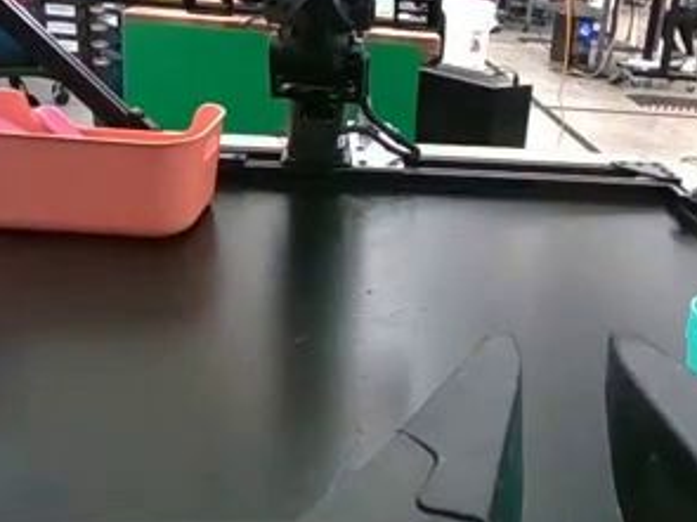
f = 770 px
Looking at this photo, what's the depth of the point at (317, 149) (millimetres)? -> 752 millimetres.
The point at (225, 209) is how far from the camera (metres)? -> 0.674 metres.
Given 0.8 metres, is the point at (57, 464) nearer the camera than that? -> Yes.
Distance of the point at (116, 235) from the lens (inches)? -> 24.0 inches.
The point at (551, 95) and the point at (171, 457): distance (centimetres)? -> 441.6 centimetres.
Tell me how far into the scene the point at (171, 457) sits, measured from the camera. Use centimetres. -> 35.8 centimetres.
